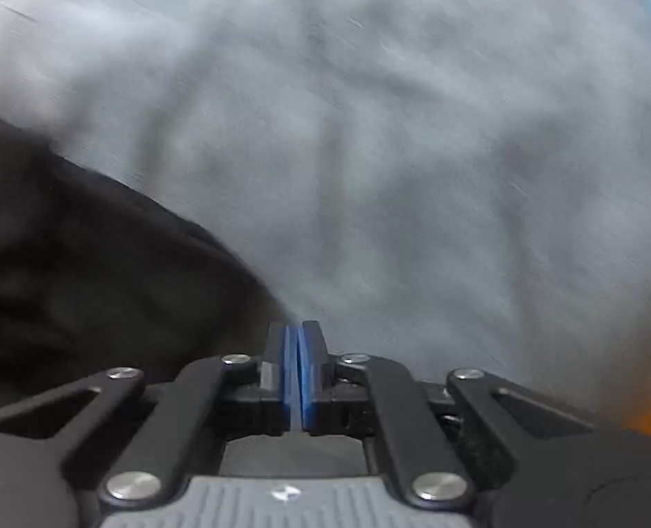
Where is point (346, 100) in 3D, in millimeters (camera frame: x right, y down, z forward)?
(13, -99, 304)

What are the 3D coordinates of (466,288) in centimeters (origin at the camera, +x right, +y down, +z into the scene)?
(8.2, 1.5, 29.5)

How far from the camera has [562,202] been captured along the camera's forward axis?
297 millimetres

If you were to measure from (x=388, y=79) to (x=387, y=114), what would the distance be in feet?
0.079

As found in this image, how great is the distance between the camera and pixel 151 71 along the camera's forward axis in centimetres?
31.1

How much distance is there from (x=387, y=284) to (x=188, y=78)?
0.179 meters

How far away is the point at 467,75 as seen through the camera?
30.4 cm

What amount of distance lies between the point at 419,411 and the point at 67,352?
0.800 ft

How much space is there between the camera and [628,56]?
304 mm

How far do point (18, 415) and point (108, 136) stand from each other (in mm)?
271

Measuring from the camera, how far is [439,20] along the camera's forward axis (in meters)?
0.308

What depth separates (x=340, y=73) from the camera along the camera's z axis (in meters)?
0.306

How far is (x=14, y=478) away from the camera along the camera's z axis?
2.13 inches

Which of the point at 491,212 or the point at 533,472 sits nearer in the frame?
the point at 533,472

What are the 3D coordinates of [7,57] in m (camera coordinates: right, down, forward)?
(-0.242, -0.157, 0.321)

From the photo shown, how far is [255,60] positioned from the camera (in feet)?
1.016

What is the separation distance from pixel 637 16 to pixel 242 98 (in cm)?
29.8

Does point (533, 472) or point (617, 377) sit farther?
point (617, 377)

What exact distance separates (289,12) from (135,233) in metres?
0.175

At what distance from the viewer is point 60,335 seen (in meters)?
0.265
